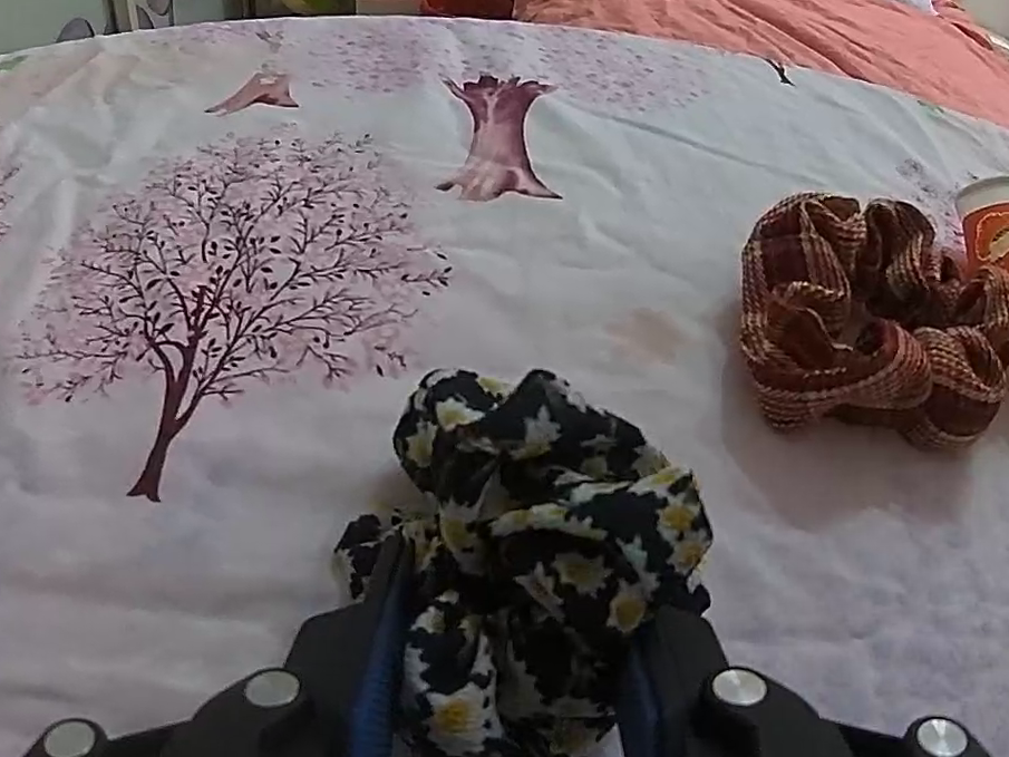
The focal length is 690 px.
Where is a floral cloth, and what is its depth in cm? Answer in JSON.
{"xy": [554, 530], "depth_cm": 9.4}
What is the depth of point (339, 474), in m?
0.139
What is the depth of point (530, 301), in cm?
17.9
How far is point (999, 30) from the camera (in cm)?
184.9
